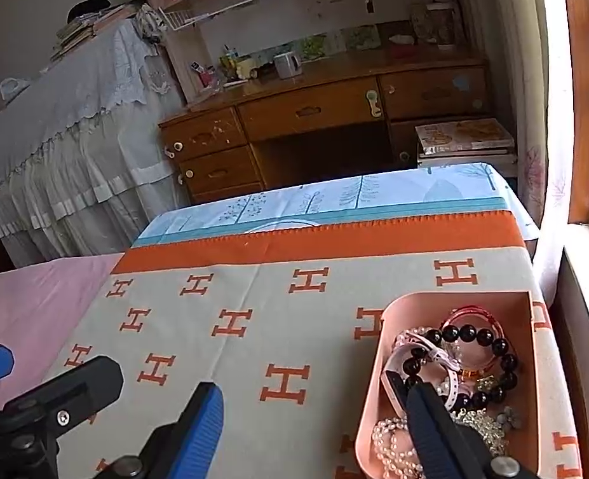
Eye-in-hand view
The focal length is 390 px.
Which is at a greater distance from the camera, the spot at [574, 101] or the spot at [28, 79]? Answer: the spot at [28, 79]
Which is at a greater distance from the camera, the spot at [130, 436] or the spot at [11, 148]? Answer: the spot at [11, 148]
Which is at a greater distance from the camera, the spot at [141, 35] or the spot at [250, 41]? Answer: the spot at [250, 41]
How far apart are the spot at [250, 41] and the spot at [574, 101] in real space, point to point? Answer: 4.5 ft
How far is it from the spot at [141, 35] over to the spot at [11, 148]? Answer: 3.5 ft
